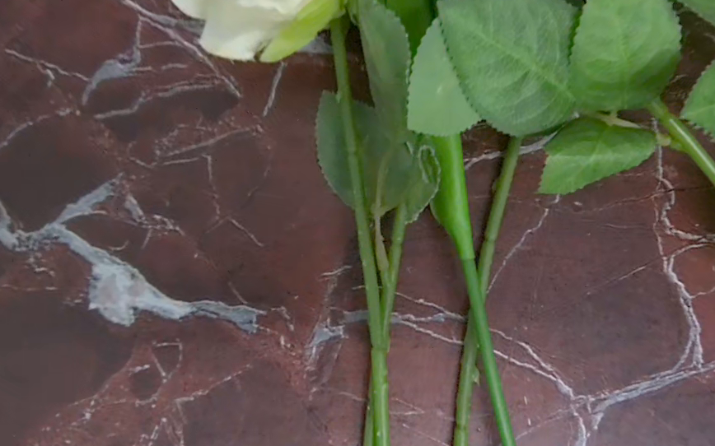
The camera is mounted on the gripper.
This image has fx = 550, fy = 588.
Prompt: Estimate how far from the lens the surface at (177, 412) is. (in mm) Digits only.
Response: 207

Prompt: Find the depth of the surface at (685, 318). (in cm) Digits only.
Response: 22.4

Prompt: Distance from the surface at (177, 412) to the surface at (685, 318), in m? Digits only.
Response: 0.202

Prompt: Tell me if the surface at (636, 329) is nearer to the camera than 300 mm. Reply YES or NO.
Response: YES

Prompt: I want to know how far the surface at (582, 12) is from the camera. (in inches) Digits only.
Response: 7.0

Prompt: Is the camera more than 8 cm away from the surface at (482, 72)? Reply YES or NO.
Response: YES

